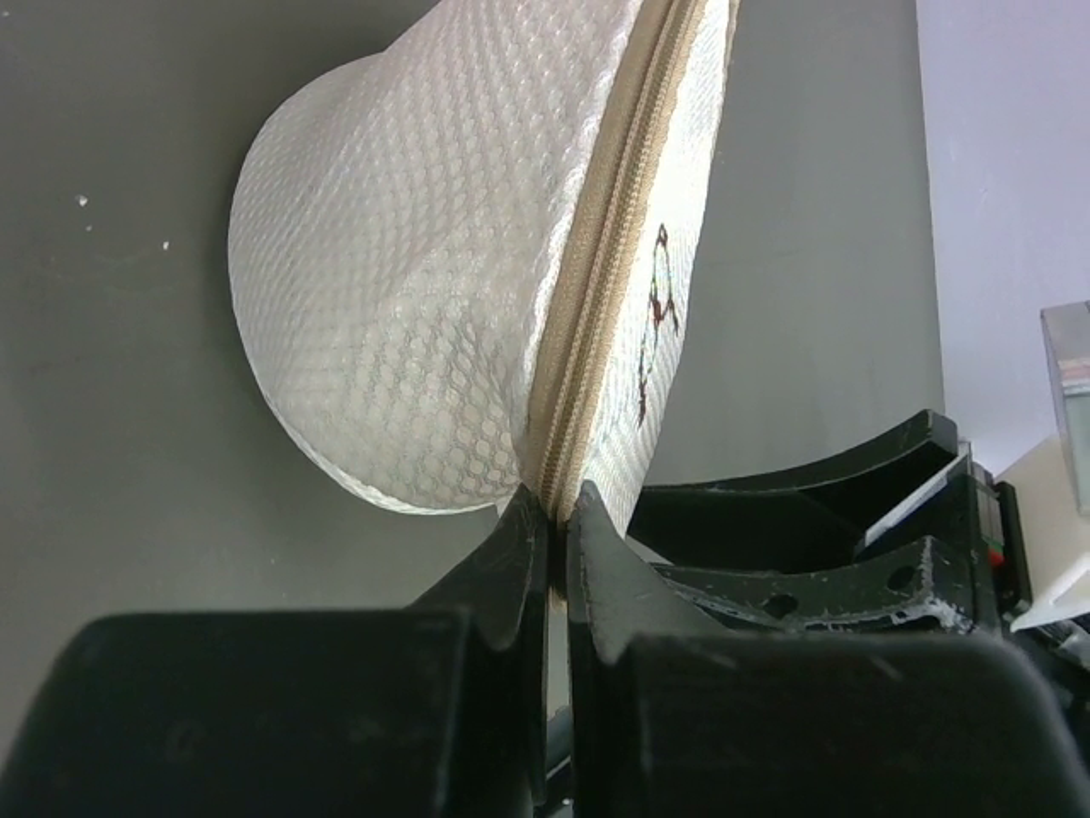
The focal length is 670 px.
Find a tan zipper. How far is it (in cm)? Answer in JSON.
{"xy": [600, 251], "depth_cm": 10.8}
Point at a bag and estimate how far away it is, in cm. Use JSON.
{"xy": [467, 213], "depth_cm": 12.5}
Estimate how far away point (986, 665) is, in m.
0.032
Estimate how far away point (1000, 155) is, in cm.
60.4
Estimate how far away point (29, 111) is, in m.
0.165
